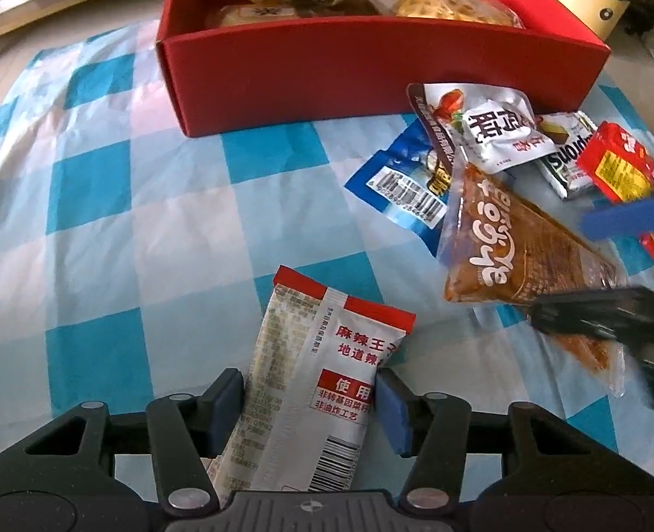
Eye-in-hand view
straight-line distance pixel (432,380) to the red box at (366,77):
16.0 cm
more remote of pixel (450,50) and pixel (432,380):
pixel (450,50)
pixel (275,167)–pixel (121,238) distance:
9.0 cm
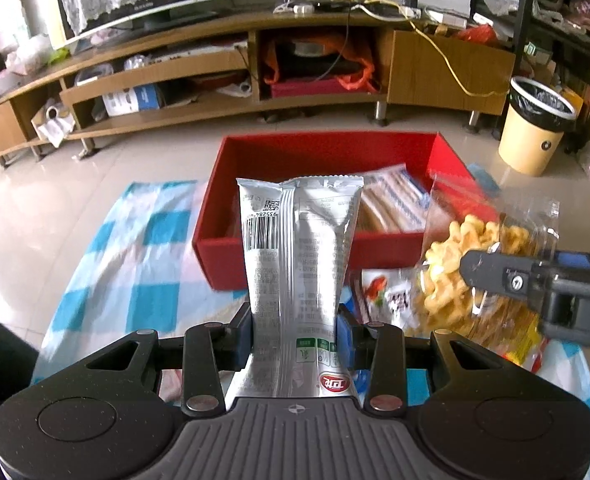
straight-line distance pixel (335,336) to the silver foil snack pouch at (297,258):
3.8 cm
more remote of pixel (314,425) and the silver foil snack pouch at (297,258):
the silver foil snack pouch at (297,258)
pixel (314,425)–pixel (386,355) distance:
3.4 cm
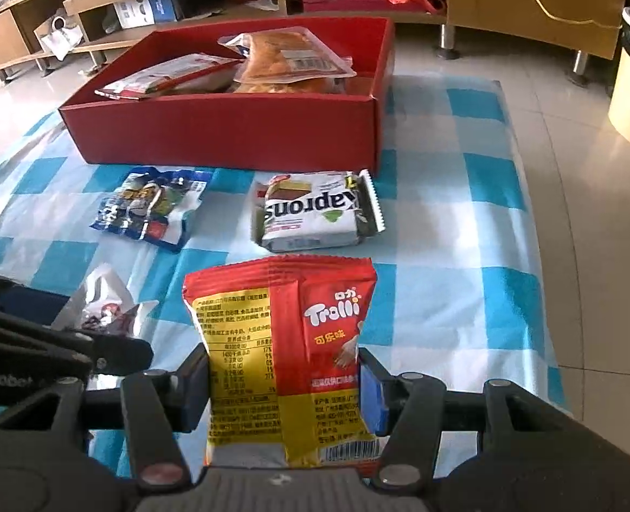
straight-line distance pixel (575,234) to pixel (62,402):
70.8 cm
more remote of pixel (298,267) and pixel (216,175):
pixel (216,175)
pixel (216,175)–pixel (162,364) distance:
16.1 cm
